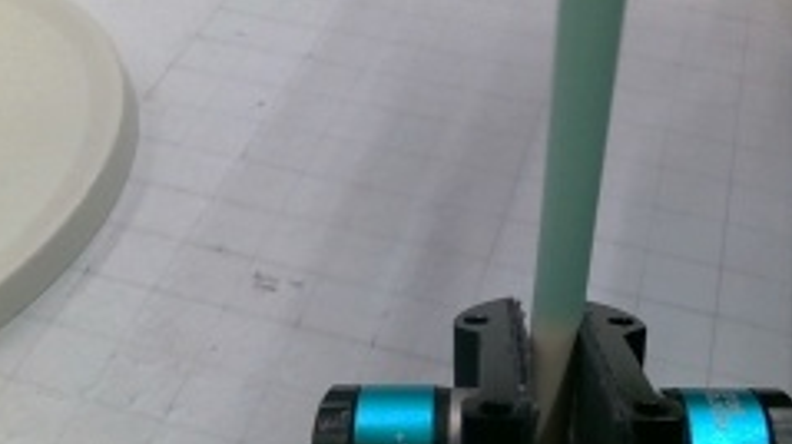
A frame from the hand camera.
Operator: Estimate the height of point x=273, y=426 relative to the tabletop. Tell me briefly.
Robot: Point x=273, y=426 is 0.0 centimeters above the tabletop.
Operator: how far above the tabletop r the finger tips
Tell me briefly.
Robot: The tool tip's height over the tabletop is 8.2 centimeters.
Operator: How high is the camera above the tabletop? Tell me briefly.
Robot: The camera is 17.9 centimeters above the tabletop.
